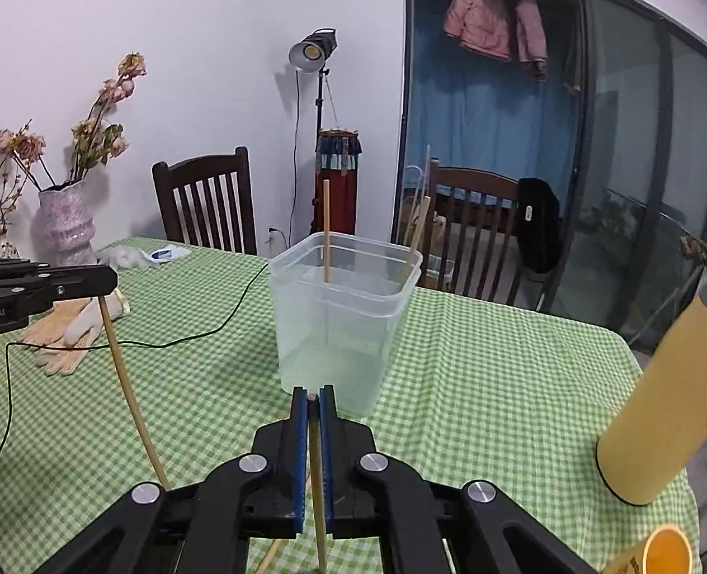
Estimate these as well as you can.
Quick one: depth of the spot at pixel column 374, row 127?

About 1.765 meters.

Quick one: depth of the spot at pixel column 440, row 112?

About 2.746 meters.

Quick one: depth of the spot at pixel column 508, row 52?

About 1.967 meters.

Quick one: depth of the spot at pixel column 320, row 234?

About 0.456 meters.

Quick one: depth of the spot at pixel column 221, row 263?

About 0.746 meters.

